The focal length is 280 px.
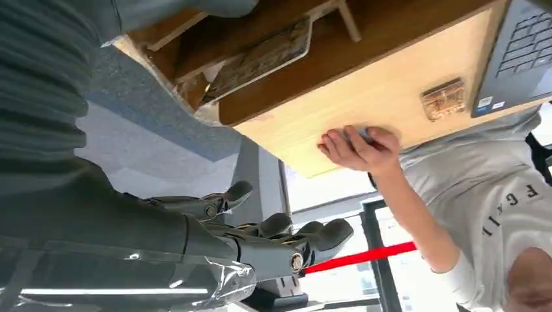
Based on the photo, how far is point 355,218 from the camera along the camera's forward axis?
12.100ft

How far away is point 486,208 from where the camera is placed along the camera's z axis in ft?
2.565

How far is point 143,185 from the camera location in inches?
92.26

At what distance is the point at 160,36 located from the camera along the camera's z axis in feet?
0.493

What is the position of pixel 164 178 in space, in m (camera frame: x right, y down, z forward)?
(-0.908, 0.164, 2.278)

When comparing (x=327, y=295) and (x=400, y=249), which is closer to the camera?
(x=400, y=249)

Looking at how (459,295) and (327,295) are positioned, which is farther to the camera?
(327,295)

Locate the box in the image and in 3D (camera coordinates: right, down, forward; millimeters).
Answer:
(444, 100), at (254, -88, 423)

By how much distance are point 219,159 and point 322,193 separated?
1.422 metres

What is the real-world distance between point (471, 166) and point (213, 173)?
1.859 m

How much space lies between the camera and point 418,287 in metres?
3.029

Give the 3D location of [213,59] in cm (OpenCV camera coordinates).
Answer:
(-3.5, -5.6, 15.8)

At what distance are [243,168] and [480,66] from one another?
1.148 metres

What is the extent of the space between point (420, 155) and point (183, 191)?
2.159 meters

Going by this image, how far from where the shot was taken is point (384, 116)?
458 mm

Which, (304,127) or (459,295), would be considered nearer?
(304,127)

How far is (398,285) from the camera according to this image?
10.277 feet

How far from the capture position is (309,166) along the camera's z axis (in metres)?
0.590

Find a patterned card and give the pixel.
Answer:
(260, 55)
